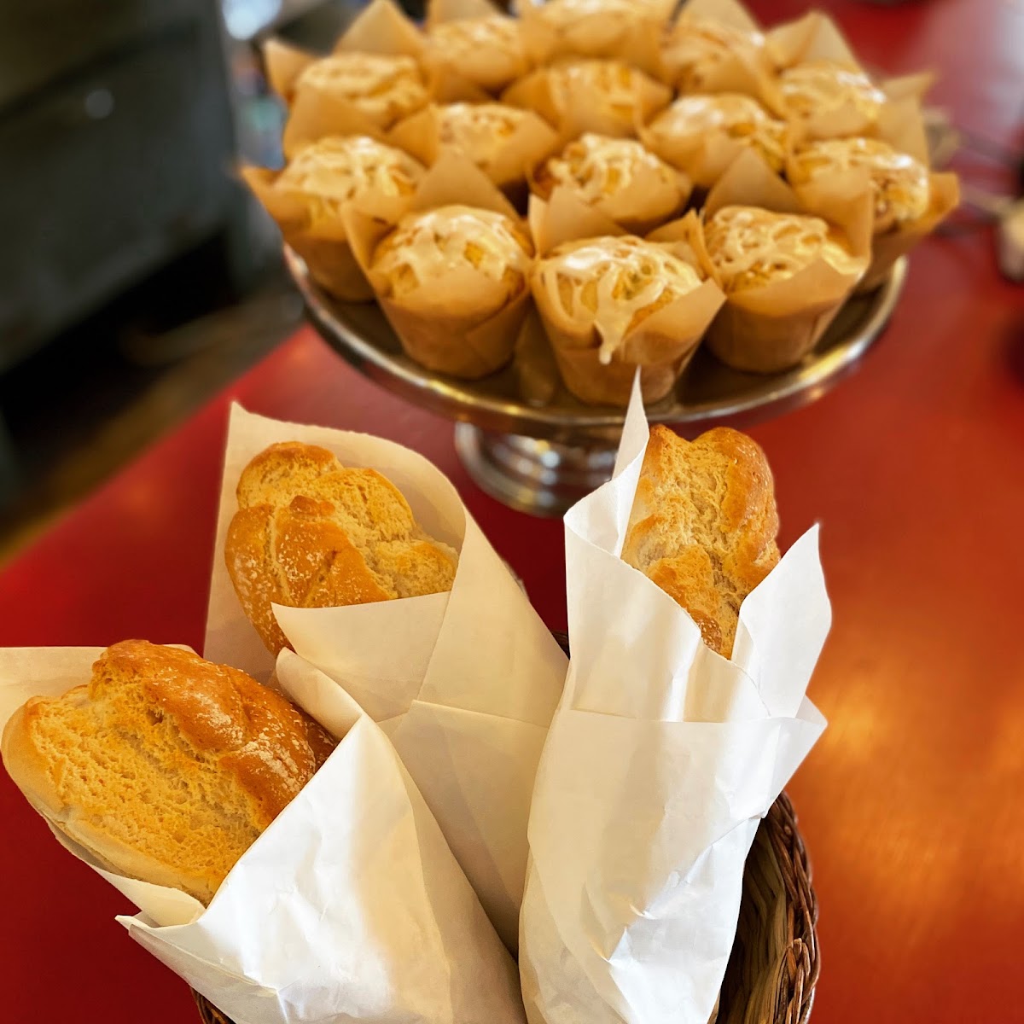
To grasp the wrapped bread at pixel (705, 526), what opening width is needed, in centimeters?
about 5.4 centimeters
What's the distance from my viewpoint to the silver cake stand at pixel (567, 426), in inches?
about 27.8 inches
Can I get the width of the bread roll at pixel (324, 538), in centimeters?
about 7.7 centimeters
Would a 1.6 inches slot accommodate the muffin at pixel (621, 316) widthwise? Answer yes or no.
no
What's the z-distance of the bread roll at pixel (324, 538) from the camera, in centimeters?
about 54.7 centimeters
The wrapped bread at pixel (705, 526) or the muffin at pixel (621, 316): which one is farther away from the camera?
the muffin
